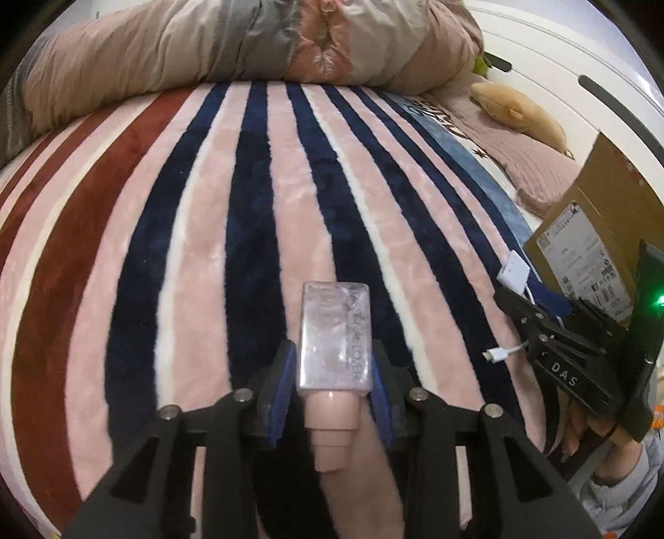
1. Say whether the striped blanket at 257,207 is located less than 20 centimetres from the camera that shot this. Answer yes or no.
Yes.
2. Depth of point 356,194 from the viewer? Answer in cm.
Looks like 20.2 centimetres.
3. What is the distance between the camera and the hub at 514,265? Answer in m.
Roughly 0.191 metres.
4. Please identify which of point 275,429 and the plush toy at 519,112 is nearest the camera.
It looks like point 275,429 is nearer.
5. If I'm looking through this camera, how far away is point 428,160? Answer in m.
It's 0.286 metres away.
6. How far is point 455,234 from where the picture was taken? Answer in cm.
Around 20.7 centimetres.
